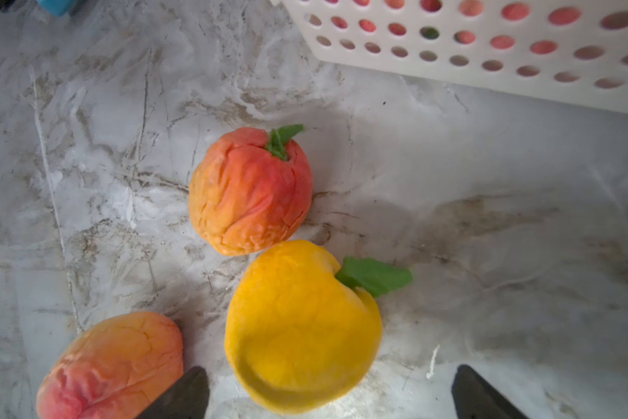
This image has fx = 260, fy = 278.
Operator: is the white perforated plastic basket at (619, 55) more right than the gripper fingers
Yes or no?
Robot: yes
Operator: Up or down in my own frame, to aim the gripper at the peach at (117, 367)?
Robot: In the gripper's frame, pointing straight at the peach at (117, 367) requires the gripper to move down.
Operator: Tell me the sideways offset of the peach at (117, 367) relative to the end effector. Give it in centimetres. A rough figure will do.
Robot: Measured sideways from the fingers, the position of the peach at (117, 367) is 12 centimetres left.
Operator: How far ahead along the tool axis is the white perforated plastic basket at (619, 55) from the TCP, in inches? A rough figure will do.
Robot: Looking down the gripper's axis, the fingertips are behind the white perforated plastic basket at (619, 55) by 2 inches.
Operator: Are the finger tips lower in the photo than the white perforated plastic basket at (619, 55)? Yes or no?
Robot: Yes.
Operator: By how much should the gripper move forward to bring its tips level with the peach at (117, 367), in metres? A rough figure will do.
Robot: The forward distance from the fingertips along the gripper's pointing direction to the peach at (117, 367) is 0.03 metres.
